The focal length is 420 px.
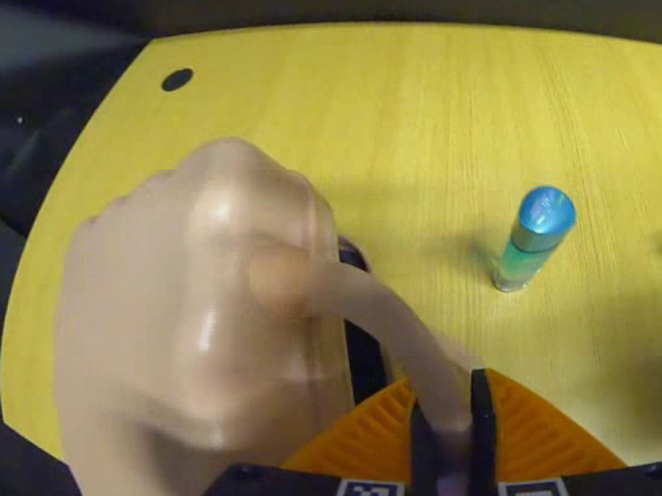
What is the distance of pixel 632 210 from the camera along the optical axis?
0.35 meters

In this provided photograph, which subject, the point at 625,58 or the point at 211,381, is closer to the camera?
the point at 211,381

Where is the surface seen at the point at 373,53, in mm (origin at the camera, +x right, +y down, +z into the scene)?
(45, -301, 524)

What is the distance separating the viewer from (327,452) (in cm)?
9.7

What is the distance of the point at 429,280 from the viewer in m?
0.37

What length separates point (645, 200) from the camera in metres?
0.36

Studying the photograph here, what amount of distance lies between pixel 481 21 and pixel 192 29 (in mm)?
459

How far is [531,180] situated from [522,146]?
5.2 centimetres

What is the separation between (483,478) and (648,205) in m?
0.42

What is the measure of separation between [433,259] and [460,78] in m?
0.28

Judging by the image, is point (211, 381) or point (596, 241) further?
point (596, 241)

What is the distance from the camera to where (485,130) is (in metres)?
0.44

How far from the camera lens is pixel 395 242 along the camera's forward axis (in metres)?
0.40

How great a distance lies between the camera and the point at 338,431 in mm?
108

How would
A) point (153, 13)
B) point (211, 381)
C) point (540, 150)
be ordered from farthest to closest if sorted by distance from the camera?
point (153, 13)
point (540, 150)
point (211, 381)

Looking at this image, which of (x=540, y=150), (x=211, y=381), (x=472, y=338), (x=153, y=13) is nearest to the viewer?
(x=211, y=381)

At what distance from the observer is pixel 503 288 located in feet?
1.13

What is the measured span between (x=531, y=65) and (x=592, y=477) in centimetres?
57.2

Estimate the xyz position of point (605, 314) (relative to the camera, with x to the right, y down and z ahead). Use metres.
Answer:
(0.240, 0.078, 0.318)

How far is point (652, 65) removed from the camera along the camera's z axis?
436mm

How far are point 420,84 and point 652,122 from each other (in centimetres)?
31.4

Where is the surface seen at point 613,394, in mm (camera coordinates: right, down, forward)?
(227, 158, 285)

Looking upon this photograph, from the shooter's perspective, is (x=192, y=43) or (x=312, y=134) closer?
(x=312, y=134)
